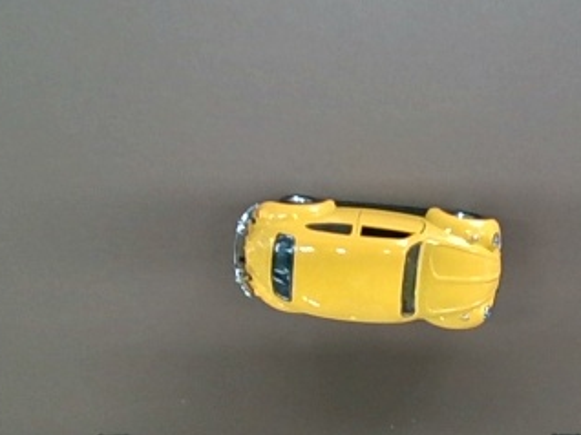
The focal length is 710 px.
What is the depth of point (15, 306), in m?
0.31
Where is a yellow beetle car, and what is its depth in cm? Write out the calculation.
Pixel: (348, 262)
Edge pixels: (234, 250), (499, 274)
Apparent size = √((499 − 234)² + (274 − 250)²) = 266 px
Real size ≈ 11.0 cm
Depth = focal length × real size ÷ apparent size = 710 × 11.0 ÷ 266 = 29.4 cm
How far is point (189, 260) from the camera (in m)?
0.31
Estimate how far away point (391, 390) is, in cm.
31.7
